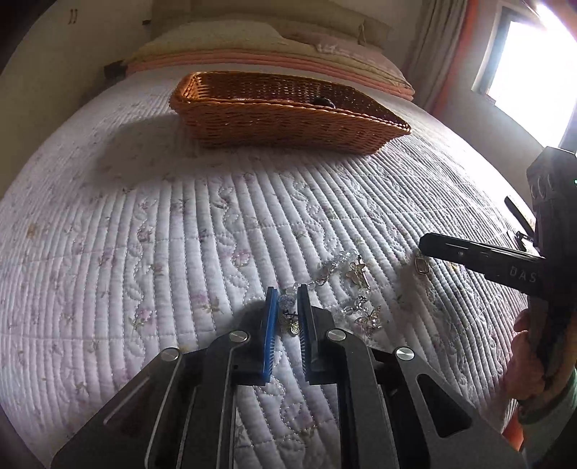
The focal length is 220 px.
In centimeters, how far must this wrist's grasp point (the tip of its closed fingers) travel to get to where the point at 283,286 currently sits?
0.7

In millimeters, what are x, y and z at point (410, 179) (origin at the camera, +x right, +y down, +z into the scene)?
(164, -81, 261)

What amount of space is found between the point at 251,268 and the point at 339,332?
0.243 feet

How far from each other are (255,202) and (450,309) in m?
0.18

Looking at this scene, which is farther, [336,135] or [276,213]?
[336,135]

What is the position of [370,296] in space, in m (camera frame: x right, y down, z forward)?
(0.055, 0.038, 0.138)

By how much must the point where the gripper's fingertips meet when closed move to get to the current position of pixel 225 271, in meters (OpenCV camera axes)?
(-0.038, -0.015, 0.001)

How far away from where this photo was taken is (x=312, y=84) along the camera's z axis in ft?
1.01

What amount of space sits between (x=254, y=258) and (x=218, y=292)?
3.4 centimetres

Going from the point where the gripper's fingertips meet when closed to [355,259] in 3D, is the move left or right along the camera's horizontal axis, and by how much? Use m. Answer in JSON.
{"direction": "right", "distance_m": 0.048}

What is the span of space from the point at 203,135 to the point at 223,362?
20.5 cm

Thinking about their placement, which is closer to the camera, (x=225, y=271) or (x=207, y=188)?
(x=225, y=271)

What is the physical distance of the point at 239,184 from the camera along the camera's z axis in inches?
7.17

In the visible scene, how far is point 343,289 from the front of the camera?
139mm

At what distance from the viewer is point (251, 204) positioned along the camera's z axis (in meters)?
0.17

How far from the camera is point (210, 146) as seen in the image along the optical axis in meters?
0.21

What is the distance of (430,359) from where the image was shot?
112 millimetres

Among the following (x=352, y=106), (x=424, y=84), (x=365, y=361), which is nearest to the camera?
(x=365, y=361)

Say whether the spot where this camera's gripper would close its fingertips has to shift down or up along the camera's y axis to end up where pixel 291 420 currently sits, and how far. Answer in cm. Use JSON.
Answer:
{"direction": "down", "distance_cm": 5.5}

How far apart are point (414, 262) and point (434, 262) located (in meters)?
0.03

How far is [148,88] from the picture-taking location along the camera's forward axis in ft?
1.26

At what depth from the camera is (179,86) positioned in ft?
0.60

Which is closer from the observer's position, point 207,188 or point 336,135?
point 207,188

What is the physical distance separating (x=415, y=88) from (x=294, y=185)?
2.26m

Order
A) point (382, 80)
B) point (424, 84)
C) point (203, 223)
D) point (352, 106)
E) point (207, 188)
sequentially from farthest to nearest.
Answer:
point (424, 84) > point (382, 80) > point (352, 106) > point (207, 188) > point (203, 223)

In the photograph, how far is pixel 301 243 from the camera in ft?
0.51

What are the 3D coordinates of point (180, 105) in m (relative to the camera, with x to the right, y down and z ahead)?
(-0.093, -0.114, 0.148)
